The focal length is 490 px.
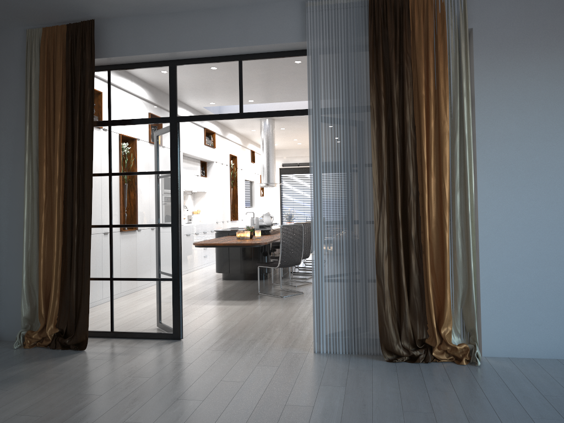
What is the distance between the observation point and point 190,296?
23.1ft

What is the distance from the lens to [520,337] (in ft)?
12.9

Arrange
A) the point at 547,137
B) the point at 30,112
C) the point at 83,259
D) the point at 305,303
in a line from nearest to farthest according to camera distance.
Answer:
the point at 547,137
the point at 83,259
the point at 30,112
the point at 305,303

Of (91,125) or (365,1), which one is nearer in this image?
(365,1)

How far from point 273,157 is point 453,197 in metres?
7.62

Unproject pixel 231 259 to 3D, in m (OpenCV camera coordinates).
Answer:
(-0.89, 1.06, 8.49)

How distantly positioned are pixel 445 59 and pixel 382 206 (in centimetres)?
132

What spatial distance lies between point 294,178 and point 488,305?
13.6 m

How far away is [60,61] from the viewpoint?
4645 millimetres

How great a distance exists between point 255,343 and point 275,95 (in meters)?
2.31

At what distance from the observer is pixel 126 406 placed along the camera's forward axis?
310 cm

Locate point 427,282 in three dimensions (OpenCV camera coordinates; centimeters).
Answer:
(116, 67, 390)

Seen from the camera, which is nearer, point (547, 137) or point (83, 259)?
point (547, 137)

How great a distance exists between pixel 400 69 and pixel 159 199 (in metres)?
2.52

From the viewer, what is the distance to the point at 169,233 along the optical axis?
4.72 meters

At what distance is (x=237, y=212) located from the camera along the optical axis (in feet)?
43.8

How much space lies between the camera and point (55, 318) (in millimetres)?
4536

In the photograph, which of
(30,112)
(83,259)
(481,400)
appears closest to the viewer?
(481,400)

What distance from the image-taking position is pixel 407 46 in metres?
4.05

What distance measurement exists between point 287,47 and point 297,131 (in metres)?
8.99

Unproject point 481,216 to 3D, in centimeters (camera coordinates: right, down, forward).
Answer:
(164, 15, 400)

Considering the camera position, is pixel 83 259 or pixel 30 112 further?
pixel 30 112

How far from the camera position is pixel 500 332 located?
13.0ft
